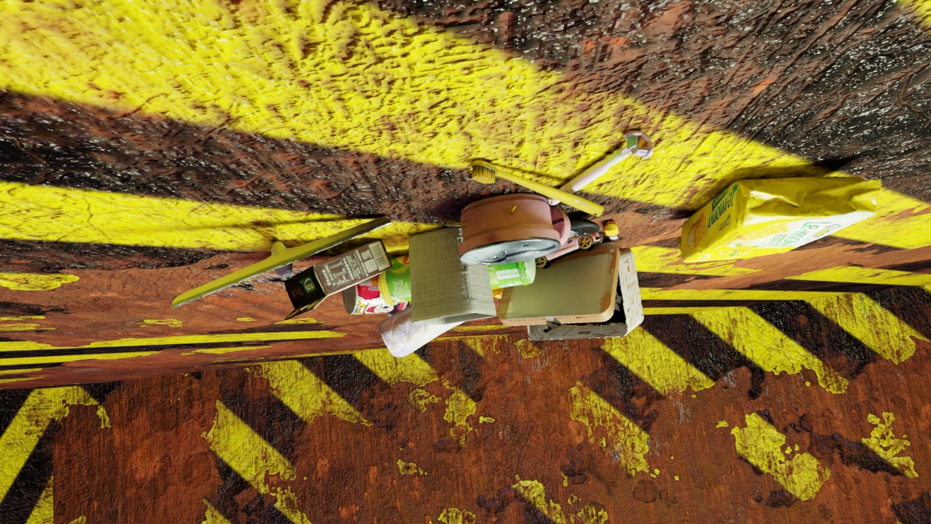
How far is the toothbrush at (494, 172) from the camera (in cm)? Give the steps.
Edges: (471, 167), (603, 212)
Real size across the view ~ 13.9 cm
Size in the image = sqrt((603 - 471)**2 + (212 - 167)**2) = 139 px
Focal length ~ 670 px
Depth = focal length * real size / size in the image = 670 * 13.9 / 139 = 67.0 cm
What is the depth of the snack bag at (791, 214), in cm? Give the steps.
Edges: (683, 225), (875, 212)
Real size across the view ~ 24.4 cm
Size in the image = sqrt((875 - 683)**2 + (225 - 212)**2) = 192 px
Depth = focal length * real size / size in the image = 670 * 24.4 / 192 = 85.1 cm
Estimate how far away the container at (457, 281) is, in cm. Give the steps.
Edges: (450, 226), (450, 323)
Real size across the view ~ 12.5 cm
Size in the image = 323 - 226 = 97 px
Depth = focal length * real size / size in the image = 670 * 12.5 / 97 = 86.3 cm
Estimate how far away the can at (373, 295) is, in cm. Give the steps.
Edges: (342, 293), (409, 304)
Real size across the view ~ 11.1 cm
Size in the image = sqrt((409 - 342)**2 + (304 - 293)**2) = 68 px
Depth = focal length * real size / size in the image = 670 * 11.1 / 68 = 109.4 cm
